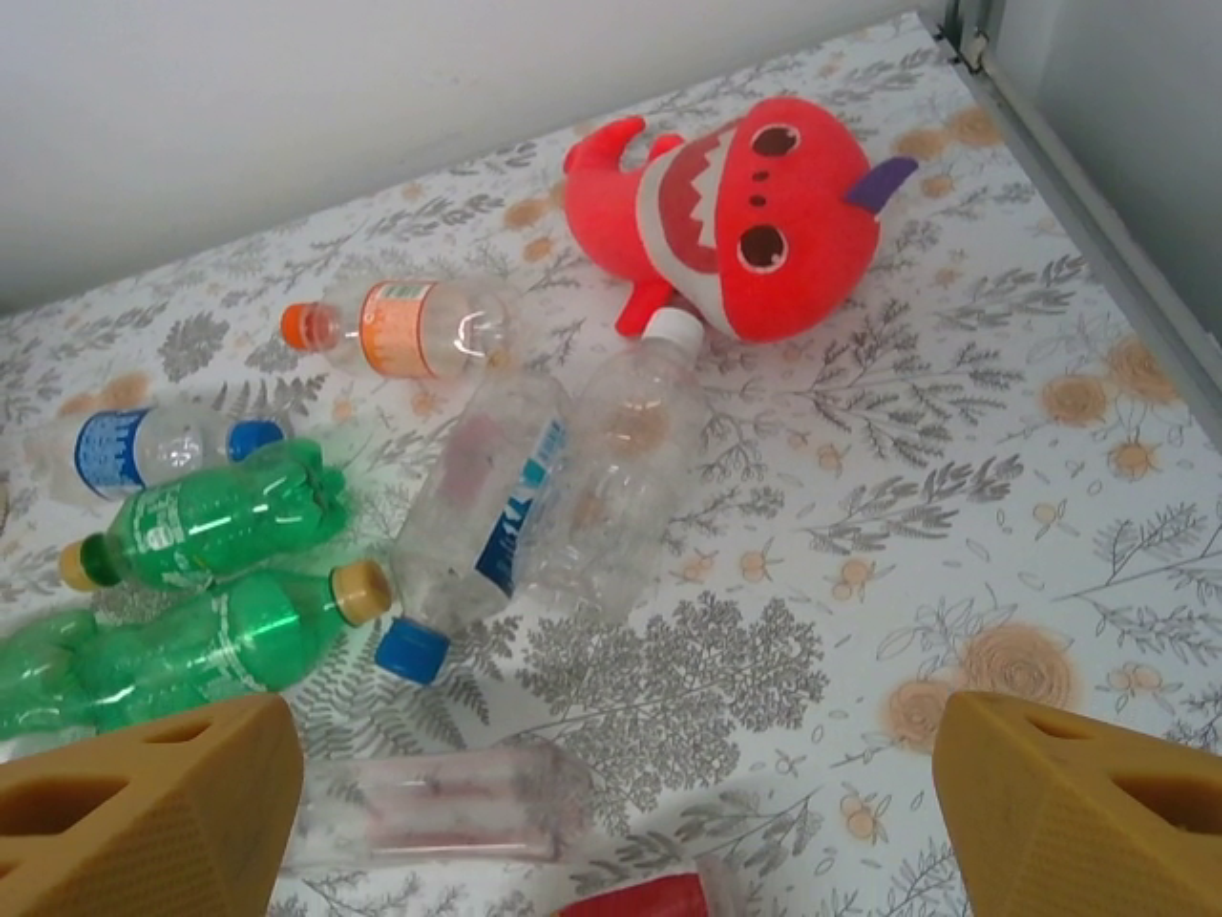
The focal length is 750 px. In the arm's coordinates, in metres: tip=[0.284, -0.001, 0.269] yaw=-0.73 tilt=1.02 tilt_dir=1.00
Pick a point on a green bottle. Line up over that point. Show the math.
Green bottle: at (184, 533)
Spot straight below the gripper: (776, 850)
Gap right in the image ≈ -0.284 m
Gap up in the image ≈ 0.150 m
Image right, in the arm's axes = (cos(yaw), sin(yaw)) = (cos(-0.73), sin(-0.73)) = (0.745, -0.667)
Image up, in the arm's axes = (-sin(yaw), cos(yaw)) = (0.667, 0.745)
Move = gap right * image right + gap up * image up = -0.284 * (0.745, -0.667) + 0.150 * (0.667, 0.745) = (-0.112, 0.301) m
Goal = tip + move = (0.284, -0.001) + (-0.112, 0.301) = (0.172, 0.300) m
Distance to move = sqrt((-0.112)^2 + 0.301^2) = 0.321 m
Lined up to begin with (within 0.02 m)? 0.321 >= 0.02, so no
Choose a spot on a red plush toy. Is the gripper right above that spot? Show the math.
Red plush toy: at (749, 218)
Spot straight below the gripper: (776, 850)
Gap right in the image ≈ 0.025 m (measured in the arm's xy plane; from this camera angle, the point appears left of the landing spot)
Gap up in the image ≈ 0.265 m
Image right, in the arm's axes = (cos(yaw), sin(yaw)) = (cos(-0.73), sin(-0.73)) = (0.745, -0.667)
Image up, in the arm's axes = (-sin(yaw), cos(yaw)) = (0.667, 0.745)
Move = gap right * image right + gap up * image up = 0.025 * (0.745, -0.667) + 0.265 * (0.667, 0.745) = (0.195, 0.181) m
Goal = tip + move = (0.284, -0.001) + (0.195, 0.181) = (0.479, 0.180) m
Distance to move = sqrt(0.195^2 + 0.181^2) = 0.266 m
Lined up (within 0.02 m)? 0.266 >= 0.02, so no
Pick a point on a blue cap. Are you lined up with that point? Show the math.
Blue cap: at (413, 650)
Spot straight below the gripper: (776, 850)
Gap right in the image ≈ -0.151 m
Gap up in the image ≈ 0.083 m
Image right, in the arm's axes = (cos(yaw), sin(yaw)) = (cos(-0.73), sin(-0.73)) = (0.745, -0.667)
Image up, in the arm's axes = (-sin(yaw), cos(yaw)) = (0.667, 0.745)
Move = gap right * image right + gap up * image up = -0.151 * (0.745, -0.667) + 0.083 * (0.667, 0.745) = (-0.057, 0.163) m
Goal = tip + move = (0.284, -0.001) + (-0.057, 0.163) = (0.227, 0.162) m
Distance to move = sqrt((-0.057)^2 + 0.163^2) = 0.173 m
Lined up (within 0.02 m)? 0.173 >= 0.02, so no
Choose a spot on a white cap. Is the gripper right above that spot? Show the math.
White cap: at (676, 325)
Spot straight below the gripper: (776, 850)
Gap right in the image ≈ -0.020 m
Gap up in the image ≈ 0.241 m
Image right, in the arm's axes = (cos(yaw), sin(yaw)) = (cos(-0.73), sin(-0.73)) = (0.745, -0.667)
Image up, in the arm's axes = (-sin(yaw), cos(yaw)) = (0.667, 0.745)
Move = gap right * image right + gap up * image up = -0.020 * (0.745, -0.667) + 0.241 * (0.667, 0.745) = (0.146, 0.193) m
Goal = tip + move = (0.284, -0.001) + (0.146, 0.193) = (0.430, 0.192) m
Distance to move = sqrt(0.146^2 + 0.193^2) = 0.242 m
Lined up (within 0.02 m)? 0.242 >= 0.02, so no
